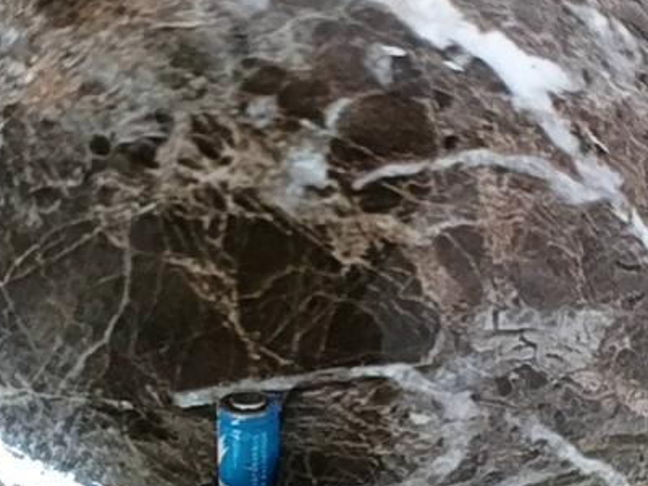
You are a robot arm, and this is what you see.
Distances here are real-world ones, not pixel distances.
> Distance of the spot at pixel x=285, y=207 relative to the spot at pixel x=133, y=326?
Roughly 0.032 m in a straight line.
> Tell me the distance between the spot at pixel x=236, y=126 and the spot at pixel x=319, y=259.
roughly 0.025 m
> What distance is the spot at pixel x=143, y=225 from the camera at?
Roughly 0.085 m.
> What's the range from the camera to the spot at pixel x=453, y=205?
I'd say 0.092 m.
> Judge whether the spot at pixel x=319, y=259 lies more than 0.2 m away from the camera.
no
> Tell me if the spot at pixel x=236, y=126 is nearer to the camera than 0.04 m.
no
